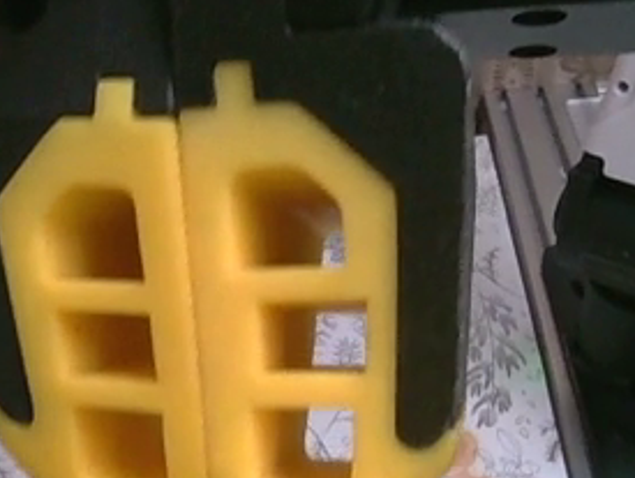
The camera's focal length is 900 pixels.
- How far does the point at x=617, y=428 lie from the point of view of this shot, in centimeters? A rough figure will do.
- approx. 50 cm
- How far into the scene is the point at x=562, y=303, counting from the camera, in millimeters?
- approx. 556 mm
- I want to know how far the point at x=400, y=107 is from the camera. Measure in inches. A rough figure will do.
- approx. 3 in
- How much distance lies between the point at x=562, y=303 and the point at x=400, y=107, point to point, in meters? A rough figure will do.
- approx. 0.50 m
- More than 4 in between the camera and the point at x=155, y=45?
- no
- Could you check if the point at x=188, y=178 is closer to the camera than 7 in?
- yes
